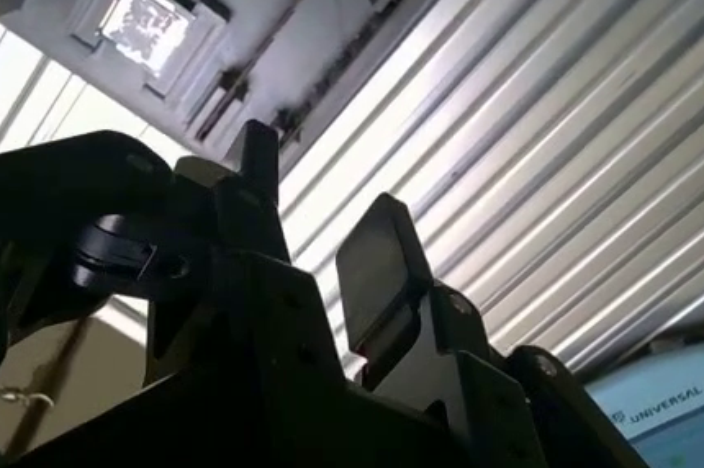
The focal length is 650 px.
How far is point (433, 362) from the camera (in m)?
0.103
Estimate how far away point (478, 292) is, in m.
0.404
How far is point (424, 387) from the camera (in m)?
0.101
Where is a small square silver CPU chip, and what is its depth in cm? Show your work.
Pixel: (144, 23)
Opposite edges: (113, 4), (177, 46)
Span in pixels = sqrt((177 - 113)^2 + (46 - 4)^2) = 77 px
Actual span ≈ 3.6 cm
Depth = focal length * actual span / span in pixels = 650 * 3.6 / 77 = 30.4 cm
